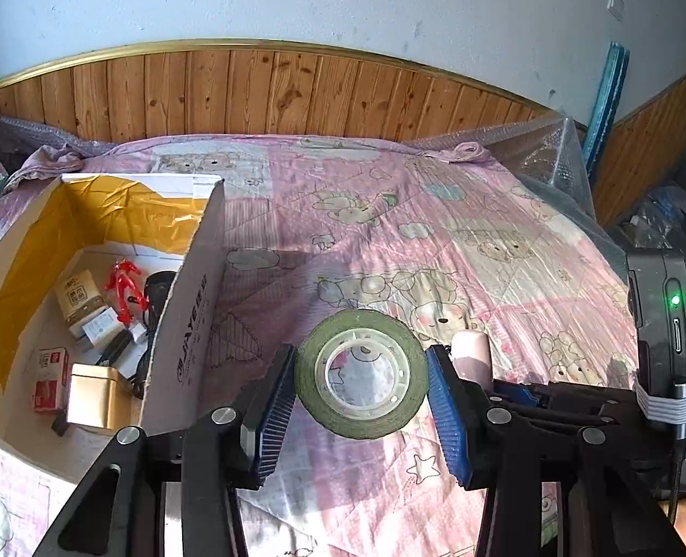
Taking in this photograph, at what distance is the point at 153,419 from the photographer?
0.150 metres

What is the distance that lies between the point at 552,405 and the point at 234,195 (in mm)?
514

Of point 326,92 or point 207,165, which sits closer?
point 207,165

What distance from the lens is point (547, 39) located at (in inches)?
24.40

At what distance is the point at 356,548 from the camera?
197 mm

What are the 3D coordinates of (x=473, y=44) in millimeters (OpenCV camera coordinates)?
(314, -574, 623)

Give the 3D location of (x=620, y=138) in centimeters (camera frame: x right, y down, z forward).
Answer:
(114.0, -57.2, 92.5)

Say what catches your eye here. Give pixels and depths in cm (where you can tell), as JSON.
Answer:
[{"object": "pink cartoon-bear quilt", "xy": [415, 235], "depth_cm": 51.9}, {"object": "dark green tape roll", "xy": [361, 374]}, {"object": "open cardboard box", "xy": [186, 310], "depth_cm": 22.9}, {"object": "wood-panelled wall", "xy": [280, 89], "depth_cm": 61.5}]

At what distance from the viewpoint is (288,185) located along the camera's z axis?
1.845 ft

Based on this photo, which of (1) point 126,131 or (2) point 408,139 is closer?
(1) point 126,131

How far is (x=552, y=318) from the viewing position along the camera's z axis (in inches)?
16.89

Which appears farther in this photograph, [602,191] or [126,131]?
[602,191]

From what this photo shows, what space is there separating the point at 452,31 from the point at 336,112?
35.2 centimetres

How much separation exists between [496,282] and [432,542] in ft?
1.236

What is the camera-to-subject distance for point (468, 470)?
0.204 ft

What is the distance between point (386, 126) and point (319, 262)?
0.485 meters

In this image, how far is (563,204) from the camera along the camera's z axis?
0.792 metres

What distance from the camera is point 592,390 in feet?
0.540
